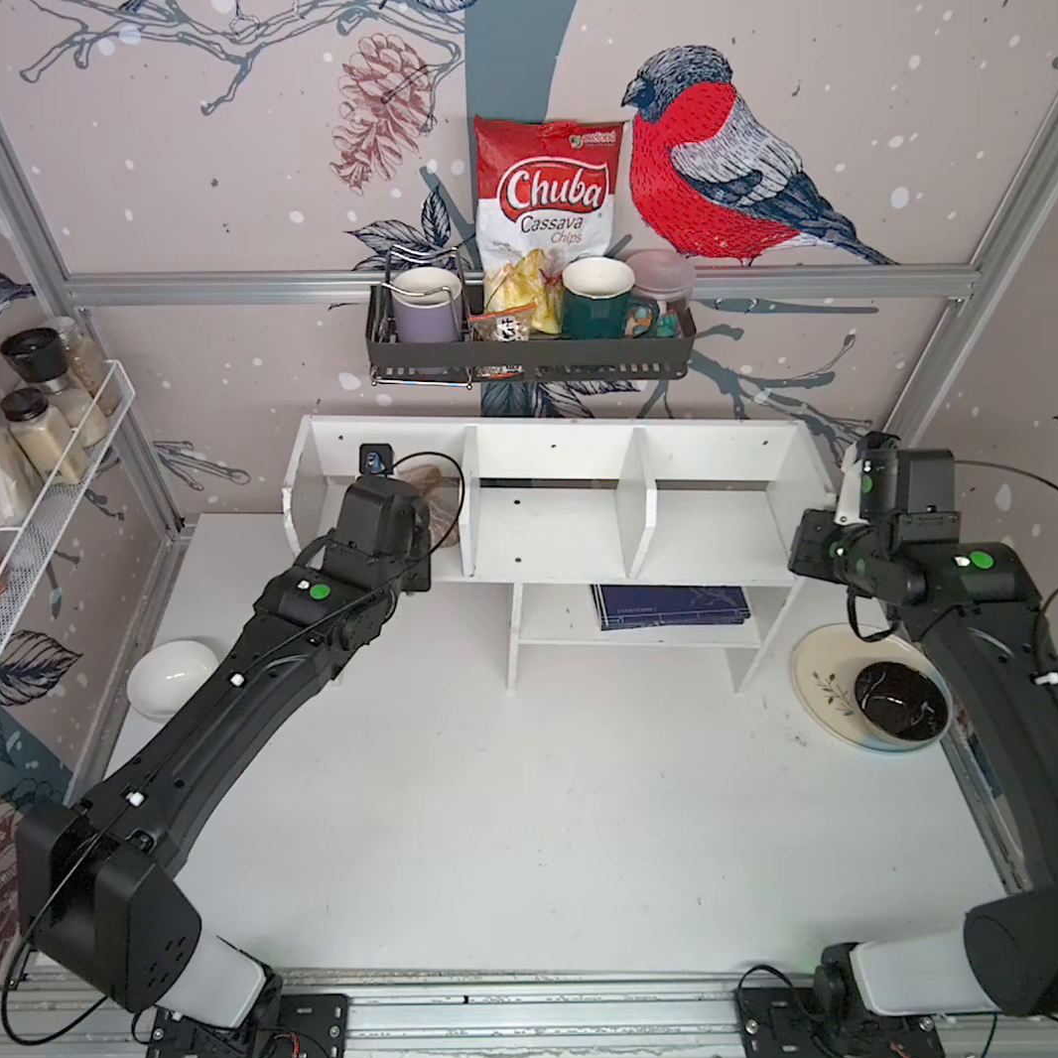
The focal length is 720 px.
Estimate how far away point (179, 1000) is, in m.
0.534
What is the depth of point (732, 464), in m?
0.869
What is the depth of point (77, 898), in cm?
45.0
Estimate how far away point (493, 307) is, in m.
0.875
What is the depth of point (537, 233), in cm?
82.2
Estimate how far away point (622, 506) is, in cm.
88.1
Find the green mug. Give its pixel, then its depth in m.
(596, 297), 0.808 m
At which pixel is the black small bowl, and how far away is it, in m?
(889, 698), 0.962 m
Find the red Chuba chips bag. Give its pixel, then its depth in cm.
(548, 186), 79.6 cm
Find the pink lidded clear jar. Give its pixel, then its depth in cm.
(666, 276), 86.3 cm
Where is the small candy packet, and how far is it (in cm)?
(513, 328), 85.9 cm
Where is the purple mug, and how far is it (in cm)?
(425, 300), 81.6 cm
